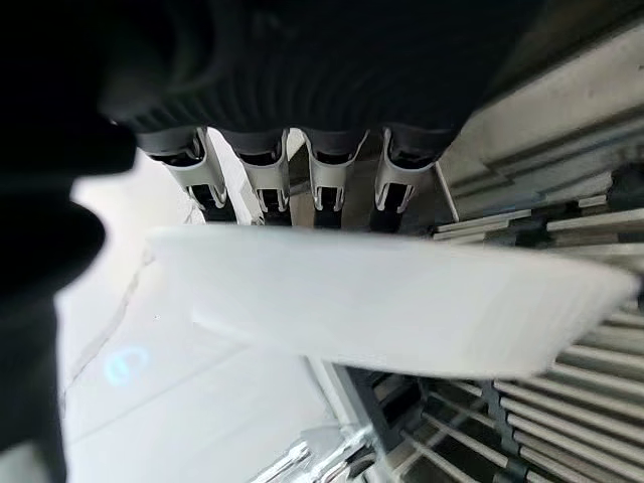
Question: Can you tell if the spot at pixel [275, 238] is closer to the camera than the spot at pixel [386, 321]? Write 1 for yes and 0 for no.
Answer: 1

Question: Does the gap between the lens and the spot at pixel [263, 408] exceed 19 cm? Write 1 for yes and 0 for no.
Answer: 1

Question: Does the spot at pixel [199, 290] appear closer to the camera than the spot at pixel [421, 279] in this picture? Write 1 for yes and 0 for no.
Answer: 0

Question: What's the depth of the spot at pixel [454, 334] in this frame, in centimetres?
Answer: The distance between the lens and the spot at pixel [454, 334] is 10.5 cm.

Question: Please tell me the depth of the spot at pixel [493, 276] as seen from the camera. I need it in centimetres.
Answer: Looking through the camera, the spot at pixel [493, 276] is about 9.0 cm away.

